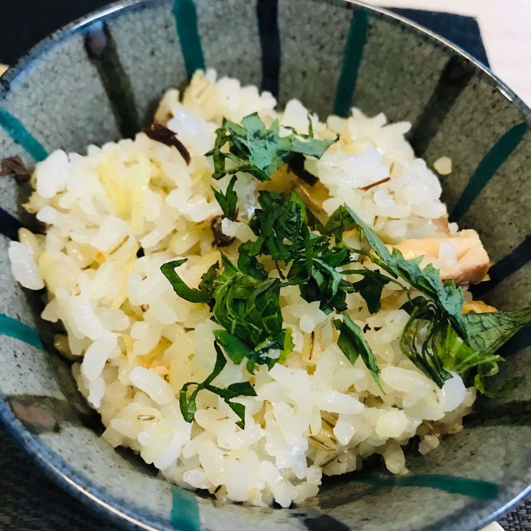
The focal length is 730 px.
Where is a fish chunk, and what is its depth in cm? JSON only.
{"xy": [463, 256], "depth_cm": 16.0}
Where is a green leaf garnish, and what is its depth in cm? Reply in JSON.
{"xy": [259, 147], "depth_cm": 16.8}
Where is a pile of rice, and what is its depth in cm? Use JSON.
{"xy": [178, 332], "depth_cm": 15.6}
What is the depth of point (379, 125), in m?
0.187
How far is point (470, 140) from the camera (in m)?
0.174
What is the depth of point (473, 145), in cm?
17.3
